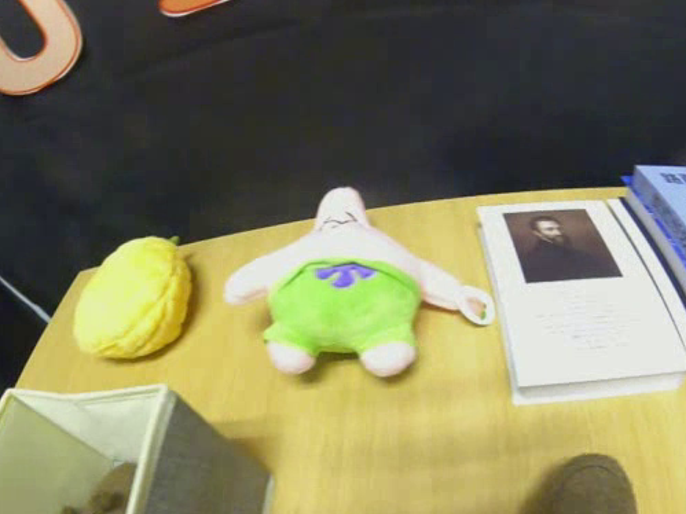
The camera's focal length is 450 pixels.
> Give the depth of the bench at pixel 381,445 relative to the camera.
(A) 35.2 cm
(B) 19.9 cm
(A)
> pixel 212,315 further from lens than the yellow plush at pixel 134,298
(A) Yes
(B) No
(A)
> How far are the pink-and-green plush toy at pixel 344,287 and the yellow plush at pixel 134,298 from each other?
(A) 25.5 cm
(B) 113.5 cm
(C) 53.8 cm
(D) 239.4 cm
(A)
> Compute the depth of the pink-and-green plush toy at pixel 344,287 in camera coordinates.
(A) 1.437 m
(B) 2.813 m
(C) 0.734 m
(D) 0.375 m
(D)
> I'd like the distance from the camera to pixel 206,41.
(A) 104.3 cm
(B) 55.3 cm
(B)
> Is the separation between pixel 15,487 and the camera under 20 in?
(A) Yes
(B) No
(A)
